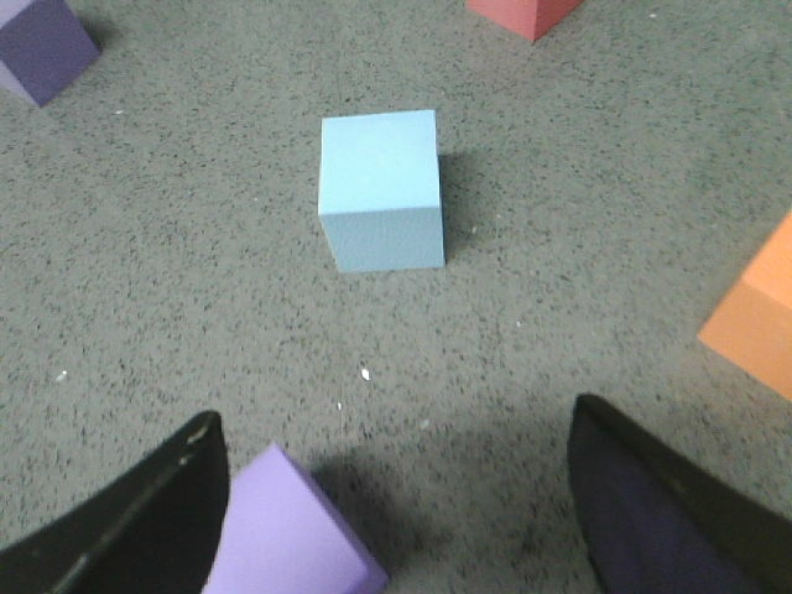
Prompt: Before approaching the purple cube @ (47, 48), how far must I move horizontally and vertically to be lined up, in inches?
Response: Left 9.5 inches / up 2.9 inches

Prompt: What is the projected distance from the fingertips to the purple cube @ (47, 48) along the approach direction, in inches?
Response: 13.7 inches

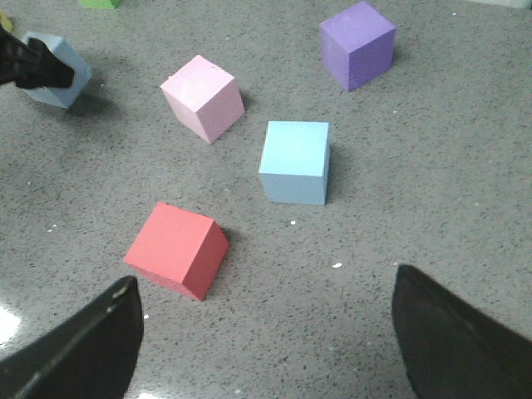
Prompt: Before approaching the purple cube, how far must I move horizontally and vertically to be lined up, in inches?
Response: Right 3.8 inches / up 2.7 inches

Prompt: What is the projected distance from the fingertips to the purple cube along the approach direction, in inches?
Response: 14.8 inches

